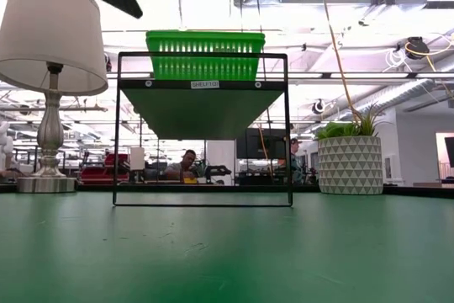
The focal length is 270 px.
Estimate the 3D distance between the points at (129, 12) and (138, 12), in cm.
1.2
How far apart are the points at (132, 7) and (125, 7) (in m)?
0.009
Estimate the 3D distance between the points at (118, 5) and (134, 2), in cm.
2.3
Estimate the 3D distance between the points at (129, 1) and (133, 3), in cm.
0.5
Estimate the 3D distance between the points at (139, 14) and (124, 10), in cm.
2.0
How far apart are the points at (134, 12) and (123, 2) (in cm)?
1.8
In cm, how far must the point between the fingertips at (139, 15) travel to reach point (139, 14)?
0.8
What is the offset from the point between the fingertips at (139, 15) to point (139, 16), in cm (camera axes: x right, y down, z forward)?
0.0, 0.4, -0.6
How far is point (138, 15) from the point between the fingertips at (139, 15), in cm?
0.8
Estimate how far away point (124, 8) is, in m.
0.364
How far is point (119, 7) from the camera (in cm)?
36.7
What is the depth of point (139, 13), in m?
0.373
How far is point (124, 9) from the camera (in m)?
0.369
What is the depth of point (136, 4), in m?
0.367
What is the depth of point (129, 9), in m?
0.367
